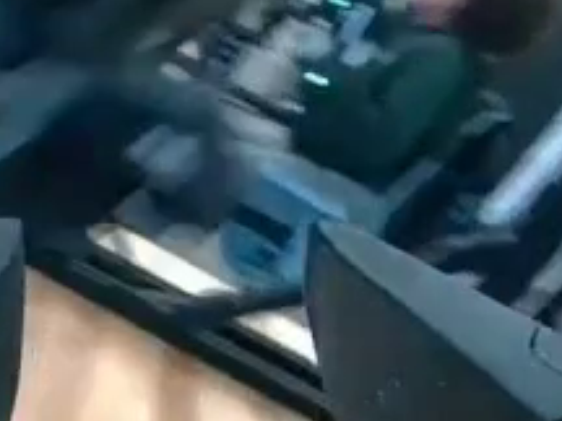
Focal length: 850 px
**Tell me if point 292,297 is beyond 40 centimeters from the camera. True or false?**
true

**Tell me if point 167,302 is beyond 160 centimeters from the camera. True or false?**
false

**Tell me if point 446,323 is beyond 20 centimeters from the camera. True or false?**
false

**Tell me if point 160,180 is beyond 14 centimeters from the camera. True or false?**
true

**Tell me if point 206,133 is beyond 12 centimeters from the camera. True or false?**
true

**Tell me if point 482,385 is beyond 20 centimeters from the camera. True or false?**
false

